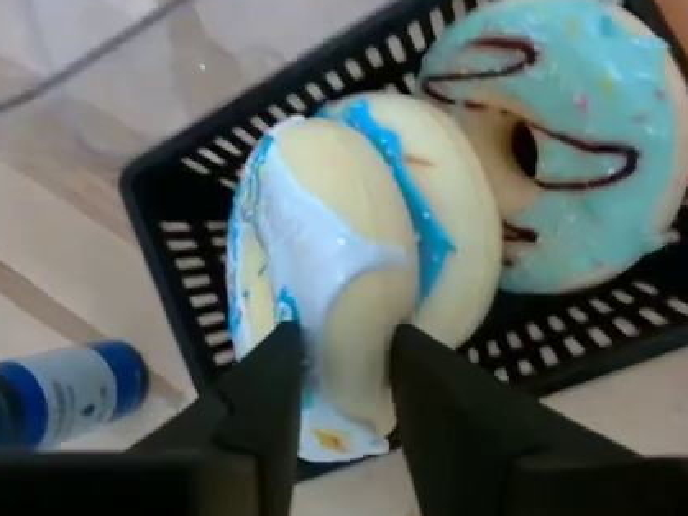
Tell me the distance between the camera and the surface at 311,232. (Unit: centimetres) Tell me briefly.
Estimated at 10.8 centimeters.
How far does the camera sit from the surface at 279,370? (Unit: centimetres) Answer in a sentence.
The surface at 279,370 sits about 8.2 centimeters away.
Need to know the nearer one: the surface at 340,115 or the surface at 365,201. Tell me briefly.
The surface at 365,201, by the look of it.
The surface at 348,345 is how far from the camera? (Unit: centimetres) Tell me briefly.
Around 10.4 centimeters.
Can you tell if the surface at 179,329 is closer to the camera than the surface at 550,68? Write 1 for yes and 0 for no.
0
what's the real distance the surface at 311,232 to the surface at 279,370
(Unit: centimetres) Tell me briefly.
Straight line: 3.5 centimeters.
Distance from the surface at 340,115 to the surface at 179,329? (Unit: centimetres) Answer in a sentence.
My estimate is 8.3 centimeters.
